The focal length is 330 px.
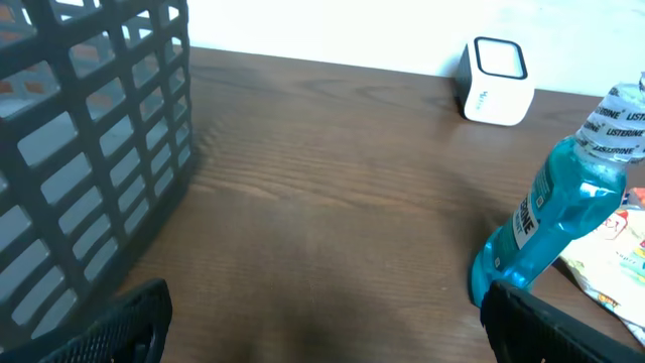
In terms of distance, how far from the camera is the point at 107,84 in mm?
166

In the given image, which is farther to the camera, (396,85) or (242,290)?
(396,85)

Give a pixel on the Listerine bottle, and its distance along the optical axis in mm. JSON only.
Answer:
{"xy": [549, 227], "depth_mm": 190}

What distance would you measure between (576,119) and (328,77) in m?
0.405

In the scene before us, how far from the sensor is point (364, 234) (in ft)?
0.973

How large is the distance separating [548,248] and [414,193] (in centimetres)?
15.5

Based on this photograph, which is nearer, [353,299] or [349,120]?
[353,299]

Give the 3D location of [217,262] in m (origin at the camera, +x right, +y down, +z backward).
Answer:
(-0.085, 0.064, -0.259)

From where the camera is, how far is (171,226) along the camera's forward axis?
0.917 ft

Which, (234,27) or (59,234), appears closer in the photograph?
(59,234)

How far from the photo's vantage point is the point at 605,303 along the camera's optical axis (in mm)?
264

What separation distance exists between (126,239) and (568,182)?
0.268 metres

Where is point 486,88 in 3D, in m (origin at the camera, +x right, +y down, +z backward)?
(0.219, -0.128, -0.441)

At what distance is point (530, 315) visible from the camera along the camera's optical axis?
7.3 centimetres

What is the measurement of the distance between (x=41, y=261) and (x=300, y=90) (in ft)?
1.271

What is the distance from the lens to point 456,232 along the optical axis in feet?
1.018

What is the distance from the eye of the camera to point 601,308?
267mm

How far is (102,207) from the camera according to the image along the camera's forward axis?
18.0cm
